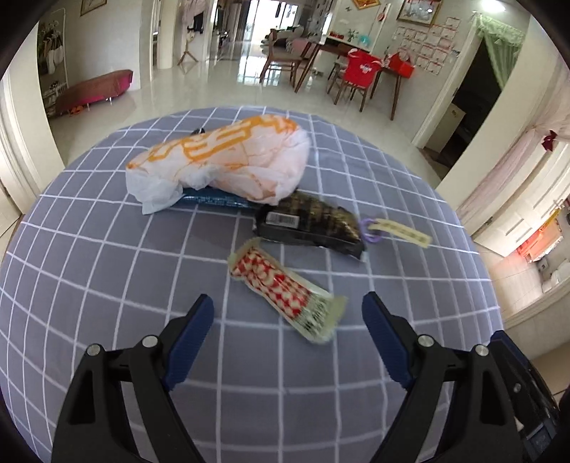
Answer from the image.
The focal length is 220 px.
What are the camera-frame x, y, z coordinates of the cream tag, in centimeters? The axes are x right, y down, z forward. [9.3, -0.4, 16.7]
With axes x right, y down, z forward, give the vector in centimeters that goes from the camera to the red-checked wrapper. [-0.1, 2.9, 12.4]
